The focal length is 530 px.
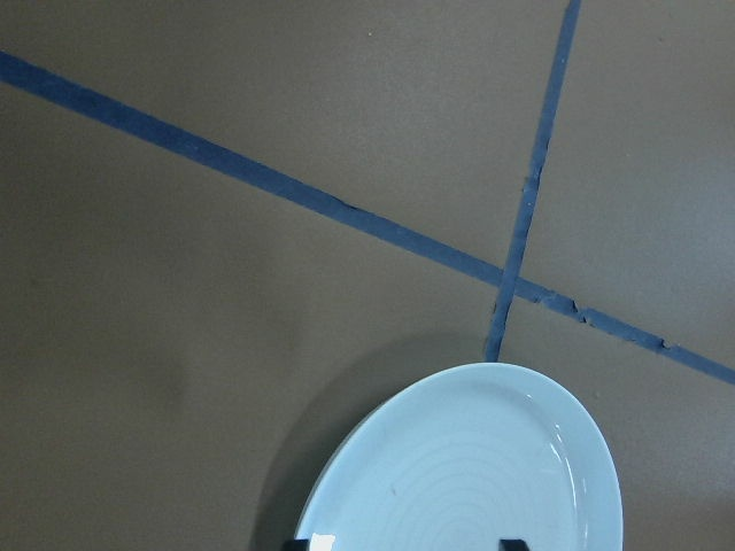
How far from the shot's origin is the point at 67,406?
0.189m

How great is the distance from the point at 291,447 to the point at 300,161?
121 mm

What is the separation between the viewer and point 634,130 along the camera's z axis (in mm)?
323

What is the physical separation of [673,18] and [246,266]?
1.050ft

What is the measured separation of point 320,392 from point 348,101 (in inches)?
5.09

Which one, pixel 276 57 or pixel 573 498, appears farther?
pixel 573 498

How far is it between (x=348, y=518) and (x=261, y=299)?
103mm

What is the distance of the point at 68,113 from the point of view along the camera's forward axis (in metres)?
0.190

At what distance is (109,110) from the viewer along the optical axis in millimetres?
196

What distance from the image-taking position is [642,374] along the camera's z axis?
32.2 centimetres

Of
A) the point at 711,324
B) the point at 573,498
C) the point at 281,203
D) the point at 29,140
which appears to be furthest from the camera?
the point at 711,324

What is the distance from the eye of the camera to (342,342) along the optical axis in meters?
0.236

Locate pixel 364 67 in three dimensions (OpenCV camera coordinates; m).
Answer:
(-0.002, -0.096, 0.243)

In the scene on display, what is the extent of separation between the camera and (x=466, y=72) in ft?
0.881

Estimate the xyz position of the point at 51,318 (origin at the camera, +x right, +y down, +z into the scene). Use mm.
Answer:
(-111, 14, 187)

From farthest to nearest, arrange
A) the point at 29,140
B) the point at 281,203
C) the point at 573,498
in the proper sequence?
the point at 573,498 > the point at 281,203 > the point at 29,140

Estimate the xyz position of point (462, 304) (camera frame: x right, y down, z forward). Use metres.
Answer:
(0.047, 0.013, 0.265)

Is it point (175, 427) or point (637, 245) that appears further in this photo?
point (637, 245)

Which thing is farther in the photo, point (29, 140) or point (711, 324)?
point (711, 324)

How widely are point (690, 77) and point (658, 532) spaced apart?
290mm

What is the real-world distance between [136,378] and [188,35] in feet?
0.440

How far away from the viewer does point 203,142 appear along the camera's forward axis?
0.211 meters

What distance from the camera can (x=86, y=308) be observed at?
0.629 feet
